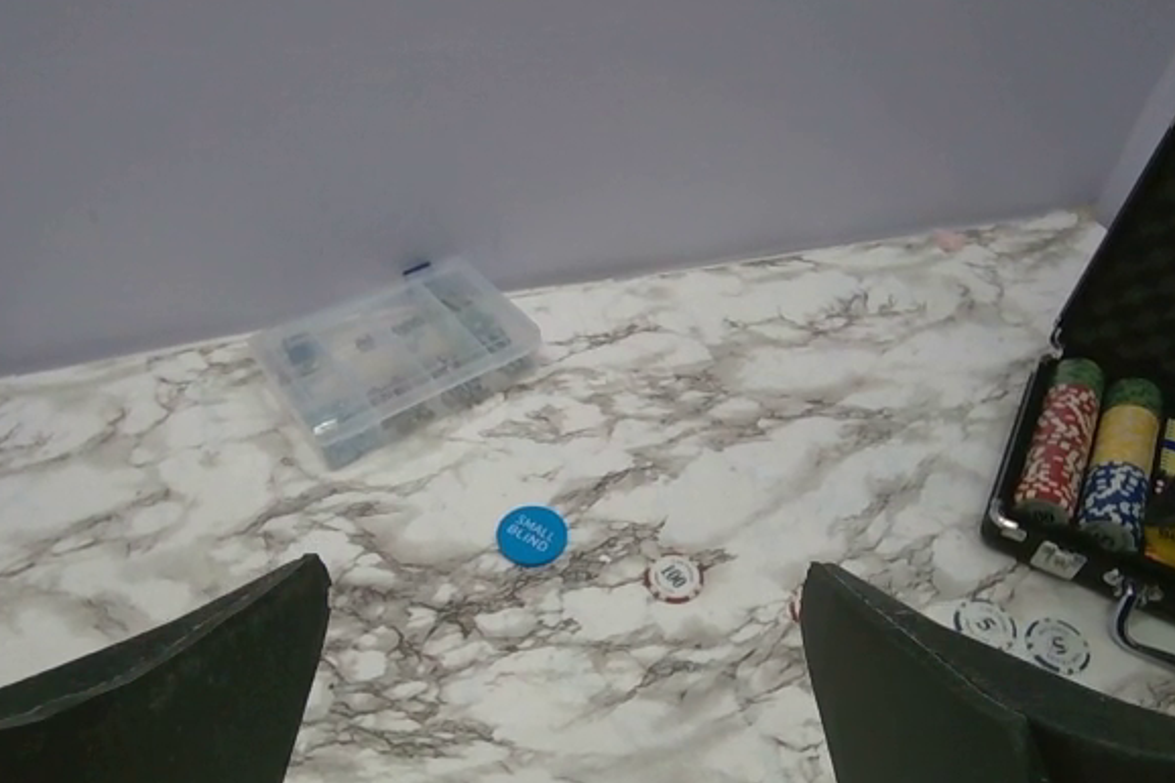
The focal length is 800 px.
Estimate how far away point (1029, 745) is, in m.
0.072
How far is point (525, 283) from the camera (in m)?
0.750
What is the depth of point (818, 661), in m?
0.140
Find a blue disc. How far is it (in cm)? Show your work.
Location: (531, 533)
Edges: (497, 536), (566, 536)
Size in the image = 566 - 497 = 69 px
Real size ≈ 4.9 cm
Distance = focal length × real size / size in the image = 800 × 4.9 / 69 = 56.8 cm
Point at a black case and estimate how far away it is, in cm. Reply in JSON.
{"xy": [1153, 310], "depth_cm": 61.2}
